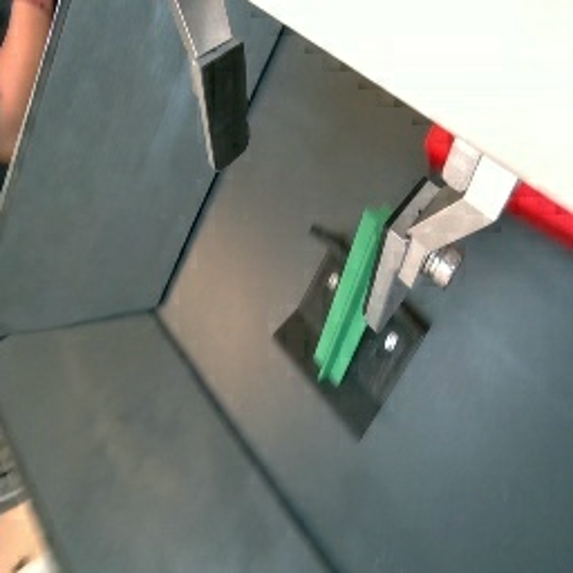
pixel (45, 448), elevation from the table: 12.8 centimeters
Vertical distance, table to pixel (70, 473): 12.1 centimeters
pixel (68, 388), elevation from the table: 9.4 centimeters
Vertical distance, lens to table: 37.1 centimeters
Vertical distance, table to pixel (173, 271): 0.0 centimeters
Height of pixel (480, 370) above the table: 0.0 centimeters
